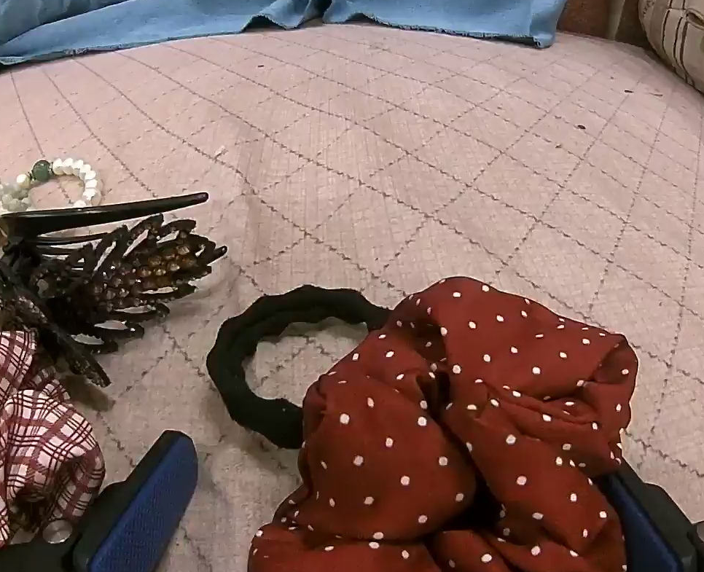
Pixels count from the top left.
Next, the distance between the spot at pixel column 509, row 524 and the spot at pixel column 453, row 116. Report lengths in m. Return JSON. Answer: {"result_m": 0.21}
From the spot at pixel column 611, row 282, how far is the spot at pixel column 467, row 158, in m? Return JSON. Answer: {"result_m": 0.09}
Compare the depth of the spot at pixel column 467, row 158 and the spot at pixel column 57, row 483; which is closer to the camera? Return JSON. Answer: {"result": "spot at pixel column 57, row 483"}
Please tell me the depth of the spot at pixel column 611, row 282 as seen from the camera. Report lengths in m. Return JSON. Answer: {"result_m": 0.15}
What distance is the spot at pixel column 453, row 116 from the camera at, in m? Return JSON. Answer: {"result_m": 0.23}
